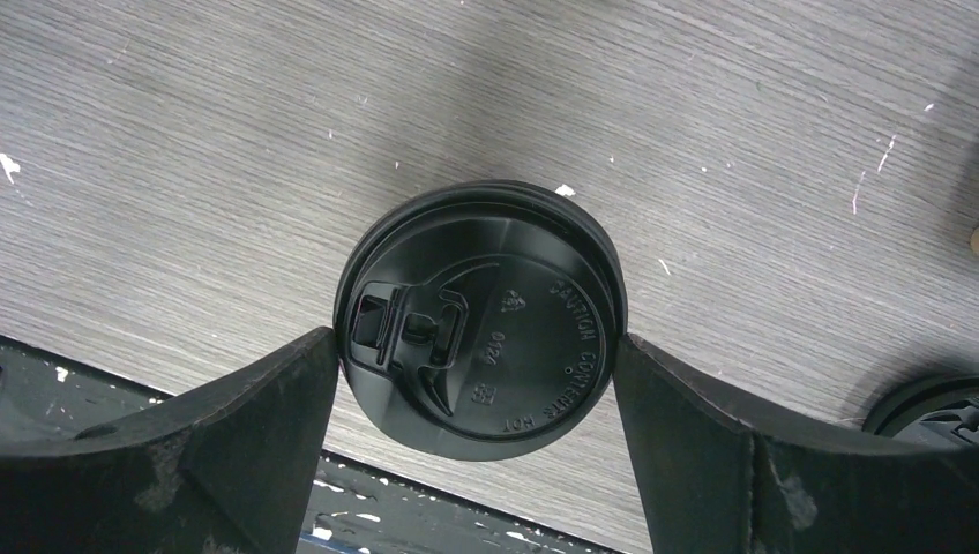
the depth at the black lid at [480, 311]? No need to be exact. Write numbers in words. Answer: six inches
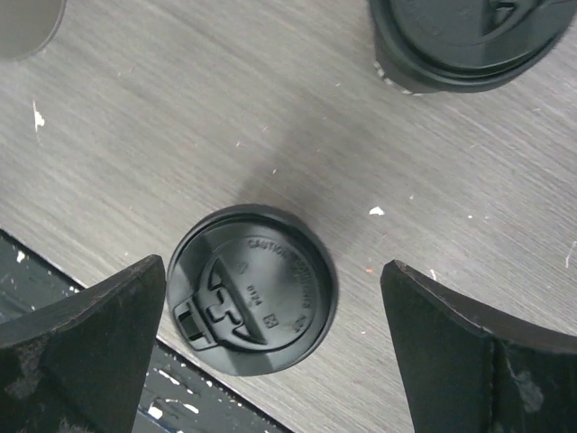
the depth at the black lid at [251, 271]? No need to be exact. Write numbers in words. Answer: eight inches
